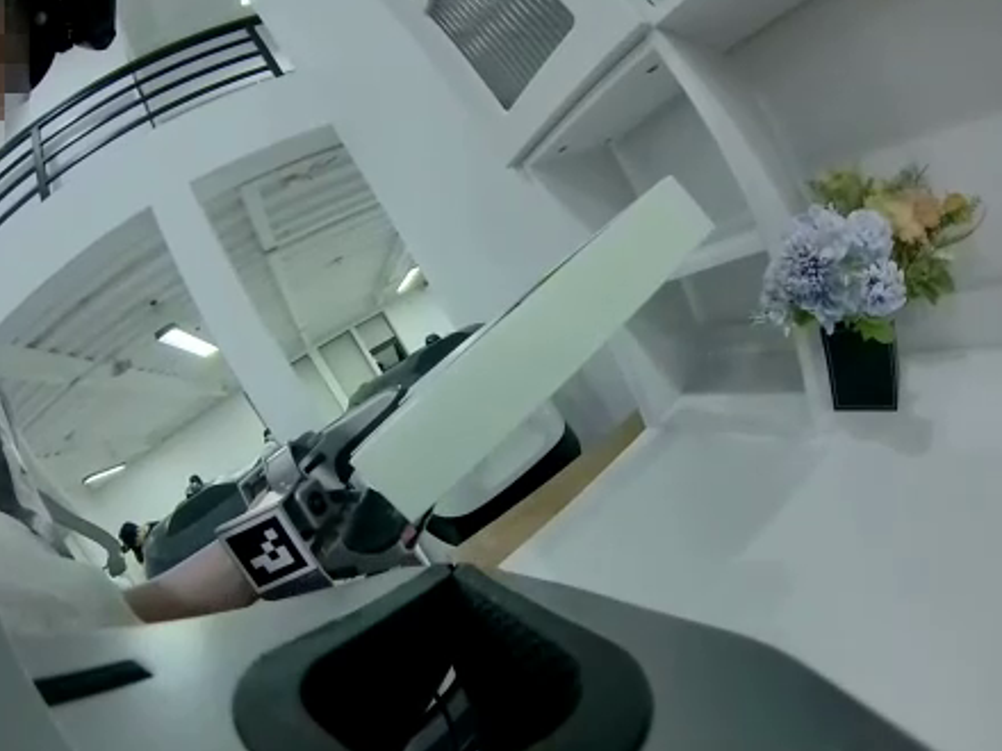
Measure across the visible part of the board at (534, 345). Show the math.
Actual span: about 5.8 cm
Opposite edges: (504, 314), (565, 378)
Span in the image = sqrt((565 - 504)^2 + (378 - 314)^2) = 88 px
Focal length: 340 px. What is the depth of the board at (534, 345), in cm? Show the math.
Distance from the camera = focal length * actual span / span in the image = 340 * 5.8 / 88 = 22.4 cm
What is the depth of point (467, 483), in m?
0.843
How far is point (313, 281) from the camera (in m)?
3.412
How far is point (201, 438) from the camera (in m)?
3.697
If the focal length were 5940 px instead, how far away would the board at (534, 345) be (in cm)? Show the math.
Distance from the camera = focal length * actual span / span in the image = 5940 * 5.8 / 88 = 391.5 cm
